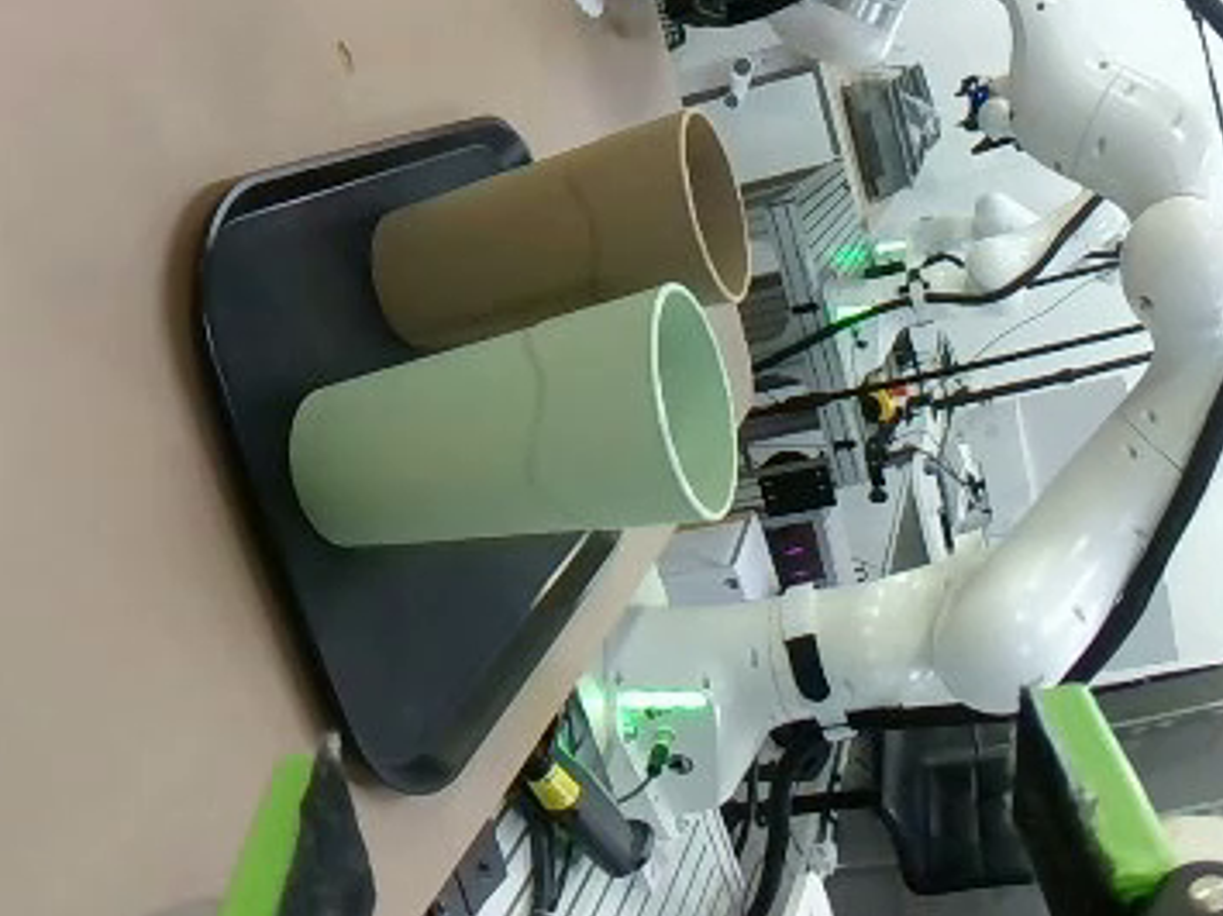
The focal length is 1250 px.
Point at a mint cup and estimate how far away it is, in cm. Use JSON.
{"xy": [570, 421], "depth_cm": 40.6}
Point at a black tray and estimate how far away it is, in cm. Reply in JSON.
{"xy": [418, 635], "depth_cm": 52.3}
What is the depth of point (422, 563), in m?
0.54
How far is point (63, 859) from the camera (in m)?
0.30
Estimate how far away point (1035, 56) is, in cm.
105.6
